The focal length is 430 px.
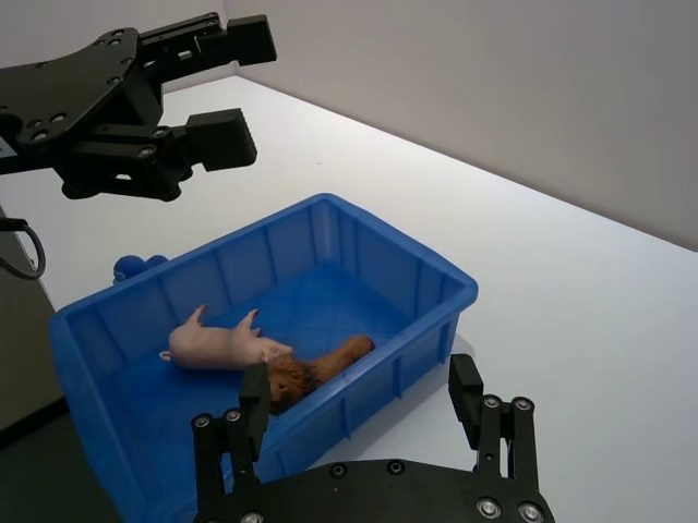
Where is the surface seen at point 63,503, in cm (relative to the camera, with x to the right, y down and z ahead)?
(-57.2, 49.0, 86.1)

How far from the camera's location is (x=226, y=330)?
32.8cm

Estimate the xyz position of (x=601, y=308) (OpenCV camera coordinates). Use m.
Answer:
(0.219, 0.040, 0.367)

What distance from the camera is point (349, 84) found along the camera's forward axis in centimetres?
68.4

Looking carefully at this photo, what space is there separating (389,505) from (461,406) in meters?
0.06

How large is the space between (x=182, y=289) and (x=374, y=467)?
0.857 ft

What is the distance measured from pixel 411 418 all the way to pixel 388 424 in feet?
0.05

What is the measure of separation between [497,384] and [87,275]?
398 millimetres

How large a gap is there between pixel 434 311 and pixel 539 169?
1.065 feet

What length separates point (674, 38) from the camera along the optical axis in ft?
1.18

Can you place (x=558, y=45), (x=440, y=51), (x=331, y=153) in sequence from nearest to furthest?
1. (x=558, y=45)
2. (x=440, y=51)
3. (x=331, y=153)

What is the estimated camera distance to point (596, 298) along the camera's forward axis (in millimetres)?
377

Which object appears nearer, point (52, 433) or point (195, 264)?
point (195, 264)

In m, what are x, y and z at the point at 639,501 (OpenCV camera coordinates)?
(0.173, 0.142, 0.252)

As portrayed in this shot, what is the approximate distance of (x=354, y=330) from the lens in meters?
0.36

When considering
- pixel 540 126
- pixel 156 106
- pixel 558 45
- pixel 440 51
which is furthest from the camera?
pixel 440 51

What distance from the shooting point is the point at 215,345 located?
1.042ft

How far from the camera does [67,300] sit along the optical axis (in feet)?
1.32

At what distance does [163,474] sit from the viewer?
275mm

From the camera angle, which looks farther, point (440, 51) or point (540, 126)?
point (440, 51)

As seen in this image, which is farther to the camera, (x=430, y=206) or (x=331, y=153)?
(x=331, y=153)

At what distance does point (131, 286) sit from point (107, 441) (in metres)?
0.12

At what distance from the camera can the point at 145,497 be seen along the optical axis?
19.6cm
